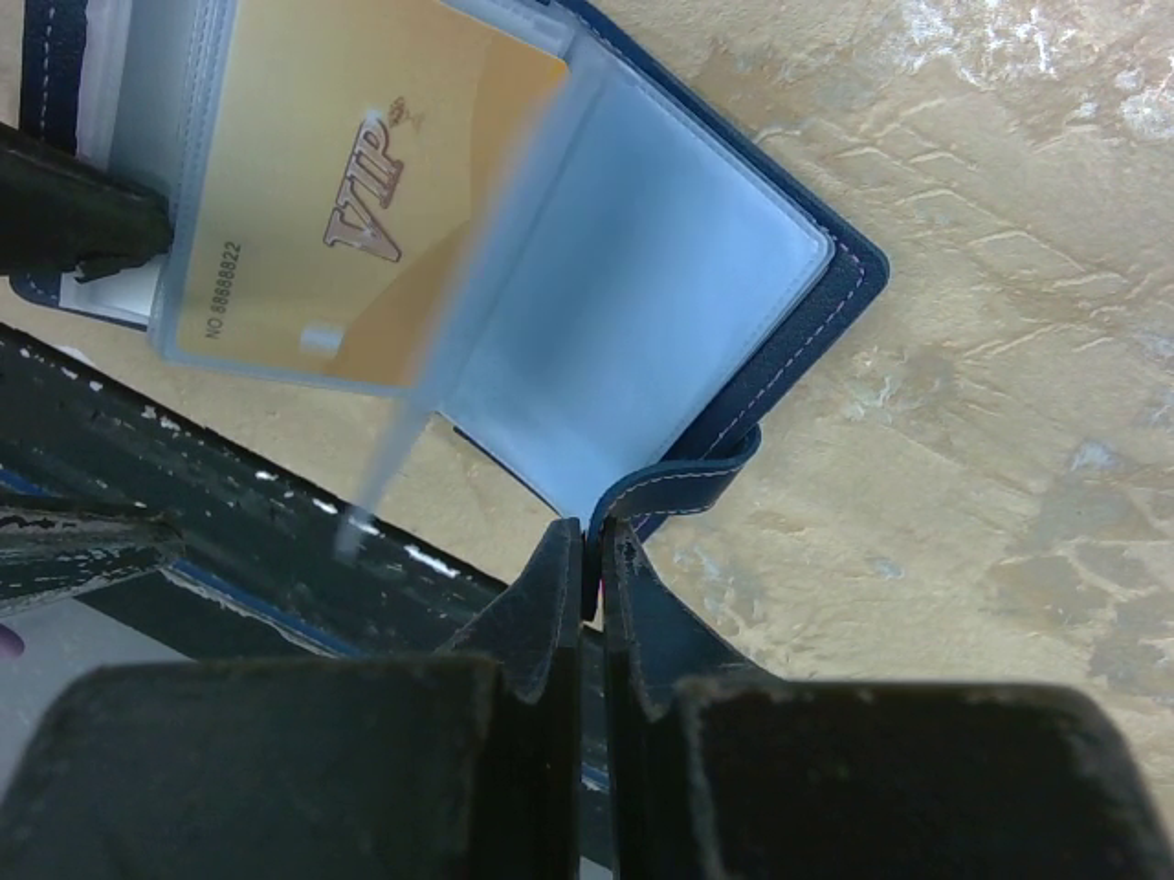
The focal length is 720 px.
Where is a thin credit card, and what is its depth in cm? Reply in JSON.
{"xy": [376, 118], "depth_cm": 12.6}
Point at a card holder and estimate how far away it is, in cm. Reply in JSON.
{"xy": [630, 334], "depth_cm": 15.4}
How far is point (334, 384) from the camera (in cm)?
16.9
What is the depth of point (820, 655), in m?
0.209
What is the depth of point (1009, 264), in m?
0.141
